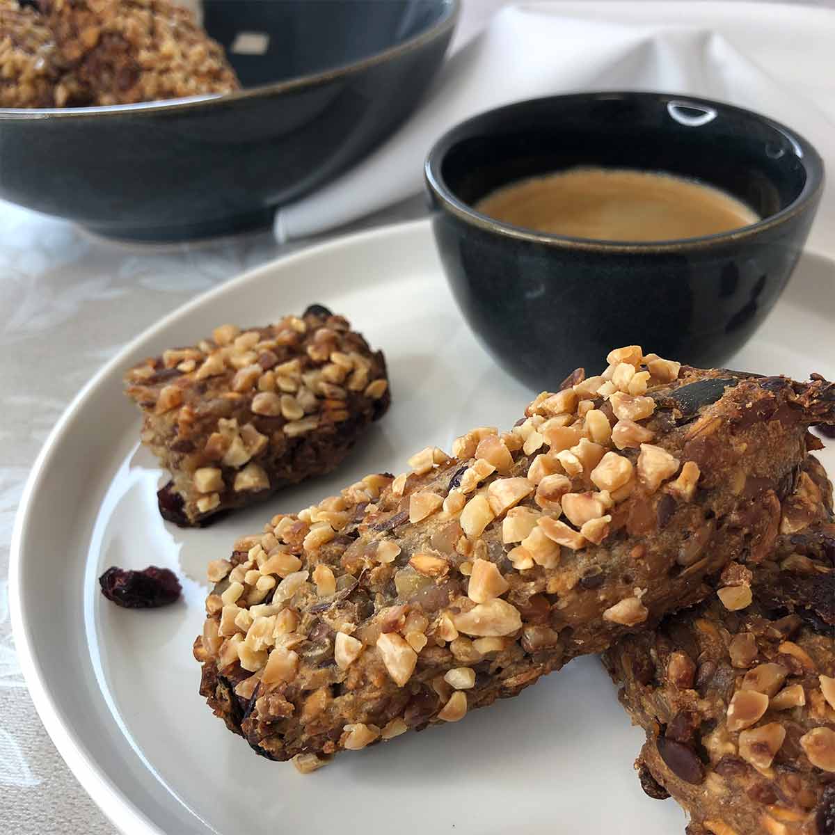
- length estimate for the espresso coffee in cup seen at <615, 204> (cm): 6.6
- camera range to the espresso coffee in cup seen at <615, 204> (cm): 32.5
- the black ceramic bowl rim seen at <637, 247> measured length (cm): 7.9
- breadth of the chopped nut piece seen at <489, 618> (cm): 0.5
- est. length of the black espresso cup seen at <615, 276> (cm): 7.9
- the chopped nut piece seen at <489, 618> real-world length (cm): 1.0
